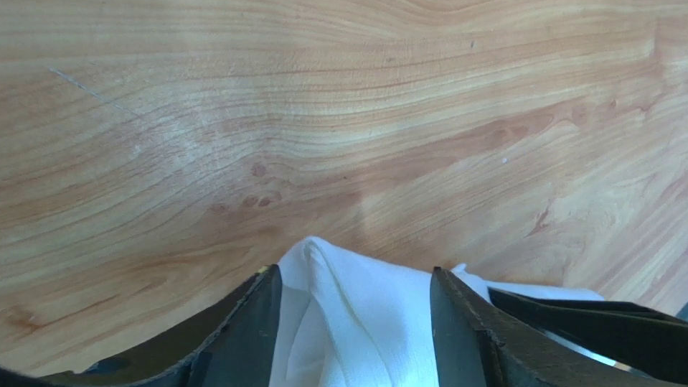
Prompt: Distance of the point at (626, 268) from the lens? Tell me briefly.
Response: Approximately 38.6 centimetres.

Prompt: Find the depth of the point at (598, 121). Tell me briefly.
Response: About 31.2 centimetres from the camera.

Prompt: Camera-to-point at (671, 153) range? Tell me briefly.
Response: 41.1 centimetres.

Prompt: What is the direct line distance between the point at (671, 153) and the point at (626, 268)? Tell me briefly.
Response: About 11.7 centimetres, straight-line.

